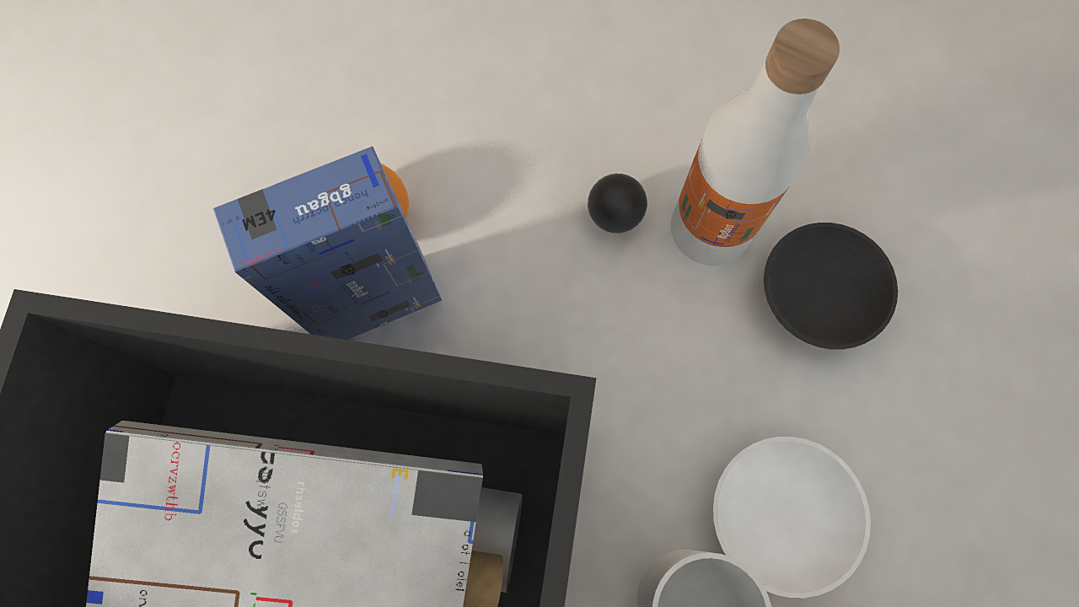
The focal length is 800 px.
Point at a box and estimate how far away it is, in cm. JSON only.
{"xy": [330, 248], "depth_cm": 42.5}
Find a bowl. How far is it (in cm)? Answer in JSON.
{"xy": [792, 516], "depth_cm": 53.4}
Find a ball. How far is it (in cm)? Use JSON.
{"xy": [617, 203], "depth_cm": 55.7}
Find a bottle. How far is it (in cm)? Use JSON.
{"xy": [754, 147], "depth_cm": 43.2}
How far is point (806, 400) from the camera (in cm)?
55.9
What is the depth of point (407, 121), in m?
0.622
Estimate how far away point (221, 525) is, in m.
0.401
